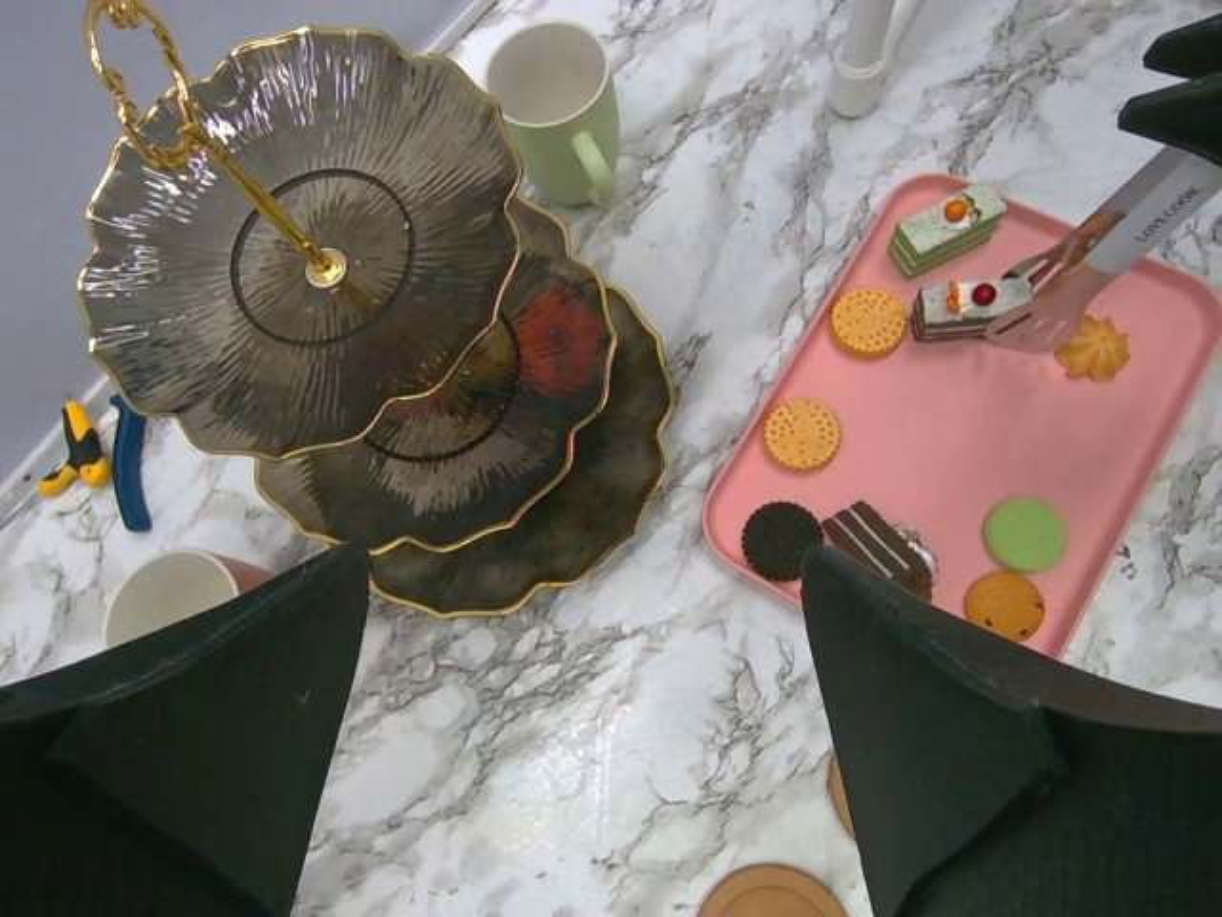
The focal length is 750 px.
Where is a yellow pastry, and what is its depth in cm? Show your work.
Pixel: (1096, 354)
Opposite edges: (1074, 378), (1116, 328)
Apparent size = √((1116 − 1074)² + (378 − 328)²) = 65 px
Actual size ≈ 4.2 cm
Distance = focal length × actual size ÷ apparent size = 750 × 4.2 ÷ 65 = 48.5 cm
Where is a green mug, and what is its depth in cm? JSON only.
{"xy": [548, 75], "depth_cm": 49.8}
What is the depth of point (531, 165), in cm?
50.0
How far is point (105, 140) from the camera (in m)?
0.48
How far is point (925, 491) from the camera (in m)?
0.46
